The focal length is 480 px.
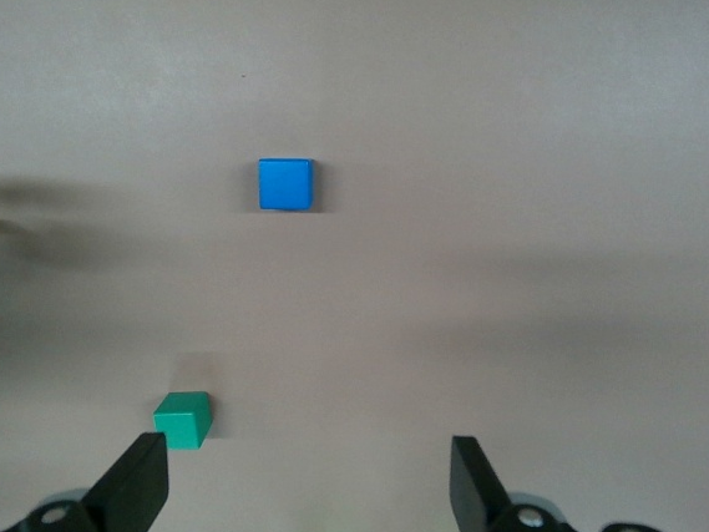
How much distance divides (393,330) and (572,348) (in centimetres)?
21.5

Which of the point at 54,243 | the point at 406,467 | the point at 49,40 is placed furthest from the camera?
the point at 406,467

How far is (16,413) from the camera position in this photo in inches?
23.61

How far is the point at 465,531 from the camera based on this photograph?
0.13 metres

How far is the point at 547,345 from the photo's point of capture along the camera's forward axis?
0.57 metres

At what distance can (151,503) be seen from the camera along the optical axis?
13.5 cm

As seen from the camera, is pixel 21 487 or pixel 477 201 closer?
pixel 477 201

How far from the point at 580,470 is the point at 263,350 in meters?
0.43

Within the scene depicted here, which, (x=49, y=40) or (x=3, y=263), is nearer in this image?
(x=49, y=40)

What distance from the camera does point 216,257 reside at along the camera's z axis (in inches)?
21.64

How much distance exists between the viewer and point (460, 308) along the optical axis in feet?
1.85

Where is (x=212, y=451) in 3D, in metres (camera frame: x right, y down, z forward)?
(-0.183, 0.240, 0.612)

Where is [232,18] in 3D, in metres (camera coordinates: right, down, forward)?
(-0.124, -0.252, 0.488)

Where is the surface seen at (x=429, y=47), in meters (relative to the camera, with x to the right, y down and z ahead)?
(0.076, -0.223, 0.495)

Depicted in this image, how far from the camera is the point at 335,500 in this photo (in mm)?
629

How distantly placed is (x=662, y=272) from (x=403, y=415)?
344 mm

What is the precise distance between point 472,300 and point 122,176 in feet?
1.37

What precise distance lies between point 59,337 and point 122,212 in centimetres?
18.0

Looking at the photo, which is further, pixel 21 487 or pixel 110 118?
pixel 21 487

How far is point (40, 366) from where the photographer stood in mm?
584

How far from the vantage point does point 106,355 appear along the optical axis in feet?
1.90

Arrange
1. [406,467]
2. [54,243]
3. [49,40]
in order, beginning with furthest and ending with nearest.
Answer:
[406,467] > [54,243] > [49,40]

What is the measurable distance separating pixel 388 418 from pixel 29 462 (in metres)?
0.47
